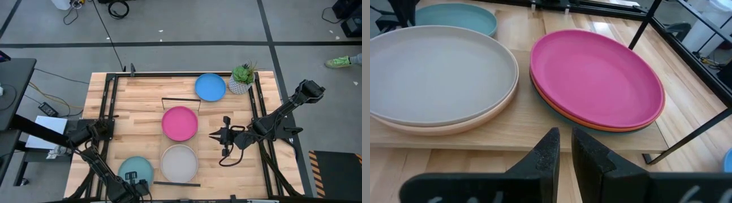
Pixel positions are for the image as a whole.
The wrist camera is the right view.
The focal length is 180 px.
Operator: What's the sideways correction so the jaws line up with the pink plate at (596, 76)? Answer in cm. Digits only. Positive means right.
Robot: 6
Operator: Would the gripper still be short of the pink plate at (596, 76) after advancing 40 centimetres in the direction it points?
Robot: nope
